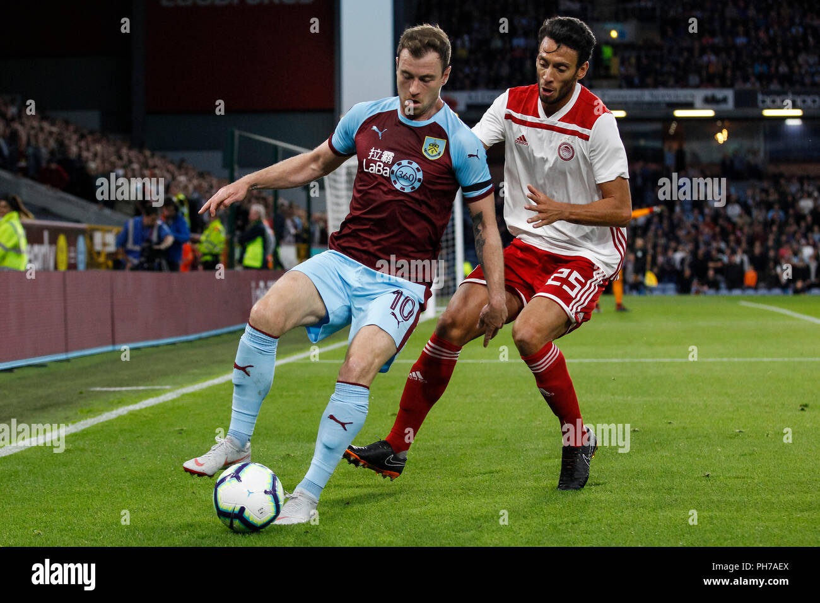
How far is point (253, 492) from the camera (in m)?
3.658
